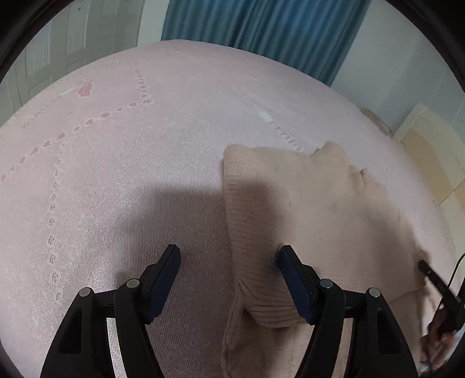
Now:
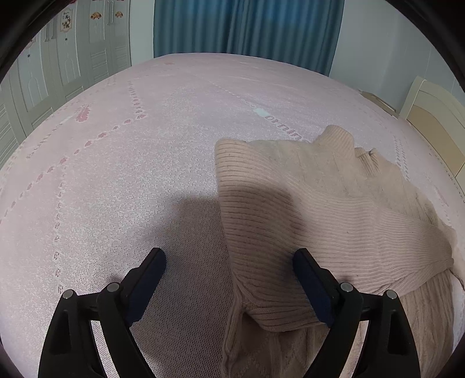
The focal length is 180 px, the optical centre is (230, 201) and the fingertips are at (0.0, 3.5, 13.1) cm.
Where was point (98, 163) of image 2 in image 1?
[99, 145]
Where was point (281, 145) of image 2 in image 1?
[283, 156]
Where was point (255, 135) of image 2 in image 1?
[259, 140]
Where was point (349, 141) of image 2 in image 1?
[344, 159]
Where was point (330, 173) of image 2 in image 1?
[324, 187]
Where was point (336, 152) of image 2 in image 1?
[331, 168]
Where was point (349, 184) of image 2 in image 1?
[339, 200]
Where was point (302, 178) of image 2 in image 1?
[299, 189]
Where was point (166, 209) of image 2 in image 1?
[172, 203]
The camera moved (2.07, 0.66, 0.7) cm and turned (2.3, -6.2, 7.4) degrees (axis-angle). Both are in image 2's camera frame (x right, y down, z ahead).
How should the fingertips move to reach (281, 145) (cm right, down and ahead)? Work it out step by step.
Match in image 1: (283, 156)
Lens distortion: small
With the camera's turn undone = (283, 156) rotated by (-2.3, 6.2, -7.4) degrees = (298, 154)
Shift in x = 298 − 281 = 17 px
Pixels from centre = 298 − 230 = 68 px
Depth = (focal length × move right − pixels from centre × move ahead) / shift = (180 × 2.07 − 68 × 0.7) / 17 = (372.6 − 47.6) / 17 = 325 / 17 = 19.1 cm
Right of the camera ≈ 5.8 cm
Down from the camera ≈ -6.3 cm
From the fingertips = (right, down, depth) − fingertips = (5.8, -6.3, 19.1) − (0.0, 3.5, 13.1) = (5.8, -9.8, 6.0) cm
Between the fingers? no
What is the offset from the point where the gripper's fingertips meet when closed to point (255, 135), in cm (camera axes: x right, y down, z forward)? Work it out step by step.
Match in image 1: (259, 140)
Lens distortion: small
With the camera's turn undone = (259, 140) rotated by (-2.3, 6.2, -7.4) degrees = (271, 142)
Shift in x = 271 − 255 = 16 px
Pixels from centre = 271 − 230 = 41 px
Depth = (focal length × move right − pixels from centre × move ahead) / shift = (180 × 2.07 − 41 × 0.7) / 16 = (372.6 − 28.7) / 16 = 343.9 / 16 = 21.5 cm
Right of the camera ≈ 3.2 cm
Down from the camera ≈ -8.3 cm
From the fingertips = (right, down, depth) − fingertips = (3.2, -8.3, 21.5) − (0.0, 3.5, 13.1) = (3.2, -11.8, 8.4) cm
Between the fingers? no
